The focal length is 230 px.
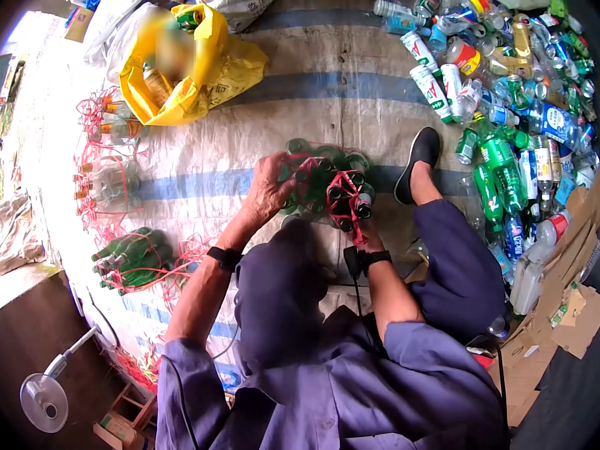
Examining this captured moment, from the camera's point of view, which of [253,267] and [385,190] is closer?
[253,267]

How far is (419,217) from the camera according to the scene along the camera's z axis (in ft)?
1.690

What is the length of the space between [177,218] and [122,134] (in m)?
0.389

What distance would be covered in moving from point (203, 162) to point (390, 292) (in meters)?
0.678

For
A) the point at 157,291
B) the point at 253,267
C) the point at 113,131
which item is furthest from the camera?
the point at 157,291

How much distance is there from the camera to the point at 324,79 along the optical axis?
23.83 inches

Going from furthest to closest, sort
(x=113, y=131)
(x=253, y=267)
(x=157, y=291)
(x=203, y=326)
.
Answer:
(x=157, y=291)
(x=113, y=131)
(x=203, y=326)
(x=253, y=267)

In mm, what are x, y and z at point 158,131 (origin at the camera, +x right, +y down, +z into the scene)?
(-549, -360, 717)

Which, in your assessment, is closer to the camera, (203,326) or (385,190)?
(203,326)

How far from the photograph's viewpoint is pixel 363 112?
2.030 ft

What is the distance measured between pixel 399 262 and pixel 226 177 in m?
0.646

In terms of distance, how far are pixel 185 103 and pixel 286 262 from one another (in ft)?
1.515

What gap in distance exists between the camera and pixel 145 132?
0.708 m

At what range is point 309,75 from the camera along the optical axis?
61.0 centimetres

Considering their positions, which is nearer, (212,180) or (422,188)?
(422,188)

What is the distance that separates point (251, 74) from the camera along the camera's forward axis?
565mm

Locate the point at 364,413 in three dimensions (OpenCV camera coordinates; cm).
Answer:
(6.2, 18.9, 16.8)

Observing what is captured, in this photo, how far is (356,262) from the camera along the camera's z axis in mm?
478

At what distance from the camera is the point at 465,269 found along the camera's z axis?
0.312m

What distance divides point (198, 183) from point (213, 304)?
20.32 inches

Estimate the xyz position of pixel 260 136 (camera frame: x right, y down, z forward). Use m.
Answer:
(-0.121, -0.266, 0.656)

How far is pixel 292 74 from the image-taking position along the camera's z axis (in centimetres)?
61.1

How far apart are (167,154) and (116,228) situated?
454mm
